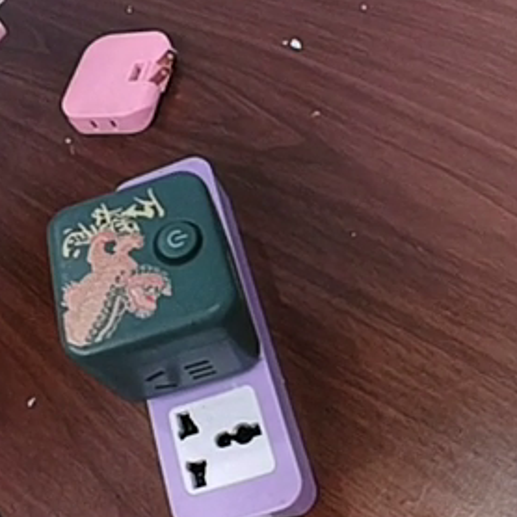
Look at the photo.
(1) To stop the small pink adapter at x=123, y=71 from being pushed sideways into the purple USB socket block at x=281, y=486, which side of the small pink adapter at x=123, y=71 should a stopper go on, left or right, as the camera sees it?
Solution: right
(2) If this were one lens of a stereo pair, which would show the larger disparity between left and right images: the small pink adapter at x=123, y=71 or the purple USB socket block at x=281, y=486?
Solution: the purple USB socket block
(3) If I tell someone to run a cable straight from the camera to one object, which needs less cable, the small pink adapter at x=123, y=71 or the dark green plug at x=153, y=313?
Solution: the dark green plug
(4) Should a gripper that must stay clear of the purple USB socket block at x=281, y=486 avoid moving right from the small pink adapter at x=123, y=71, as seen by the camera?
Solution: yes
